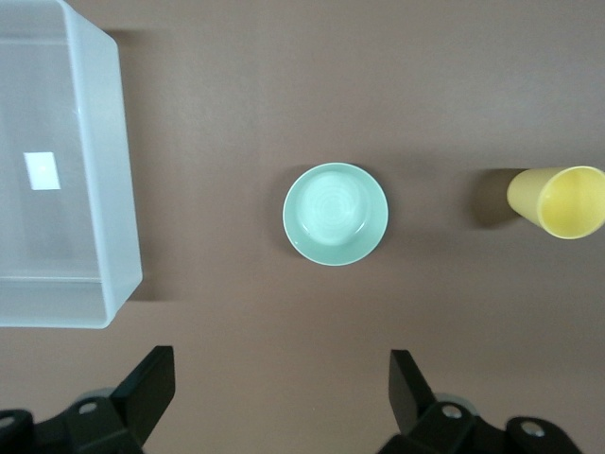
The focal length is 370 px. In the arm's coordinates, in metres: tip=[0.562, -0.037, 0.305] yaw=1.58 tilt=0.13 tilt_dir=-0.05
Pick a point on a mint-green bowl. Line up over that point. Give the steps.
Mint-green bowl: at (335, 205)
Where the gripper would land: (298, 229)
Gap right in the image ≈ 0.045 m
Gap up in the image ≈ 0.028 m
Image right, in the arm's axes = (cos(yaw), sin(yaw)) = (cos(1.58), sin(1.58)) = (-0.009, 1.000)
Image up, in the arm's axes = (-sin(yaw), cos(yaw)) = (-1.000, -0.009)
Move = gap right × image right + gap up × image up = 0.045 × (-0.009, 1.000) + 0.028 × (-1.000, -0.009) = (-0.028, 0.045) m
Goal = tip + move = (0.562, -0.037) + (-0.028, 0.045) = (0.534, 0.008) m
Length of the move = √((-0.028)² + 0.045²) = 0.053 m
Lined up before moving (within 0.02 m)? 0.053 ≥ 0.02, so no
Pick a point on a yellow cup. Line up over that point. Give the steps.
Yellow cup: at (561, 199)
Where the gripper would land: (298, 229)
Gap right in the image ≈ 0.303 m
Gap up in the image ≈ 0.036 m
Image right, in the arm's axes = (cos(yaw), sin(yaw)) = (cos(1.58), sin(1.58)) = (-0.009, 1.000)
Image up, in the arm's axes = (-sin(yaw), cos(yaw)) = (-1.000, -0.009)
Move = gap right × image right + gap up × image up = 0.303 × (-0.009, 1.000) + 0.036 × (-1.000, -0.009) = (-0.039, 0.303) m
Goal = tip + move = (0.562, -0.037) + (-0.039, 0.303) = (0.523, 0.266) m
Length of the move = √((-0.039)² + 0.303²) = 0.305 m
Lined up before moving (within 0.02 m)? 0.305 ≥ 0.02, so no
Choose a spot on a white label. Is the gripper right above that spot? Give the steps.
White label: at (41, 165)
Where the gripper would land: (298, 229)
Gap right in the image ≈ -0.316 m
Gap up in the image ≈ 0.085 m
Image right, in the arm's axes = (cos(yaw), sin(yaw)) = (cos(1.58), sin(1.58)) = (-0.009, 1.000)
Image up, in the arm's axes = (-sin(yaw), cos(yaw)) = (-1.000, -0.009)
Move = gap right × image right + gap up × image up = -0.316 × (-0.009, 1.000) + 0.085 × (-1.000, -0.009) = (-0.082, -0.317) m
Goal = tip + move = (0.562, -0.037) + (-0.082, -0.317) = (0.480, -0.354) m
Length of the move = √((-0.082)² + (-0.317)²) = 0.327 m
Lined up (within 0.02 m)? 0.327 ≥ 0.02, so no
